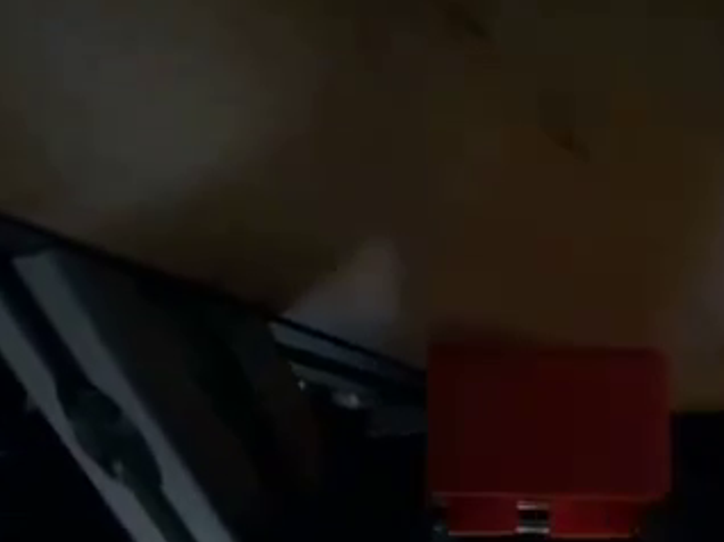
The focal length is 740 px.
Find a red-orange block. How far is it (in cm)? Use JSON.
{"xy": [549, 429], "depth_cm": 9.4}
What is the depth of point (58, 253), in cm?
6.9
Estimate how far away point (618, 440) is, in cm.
9.4
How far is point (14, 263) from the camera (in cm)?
6.9
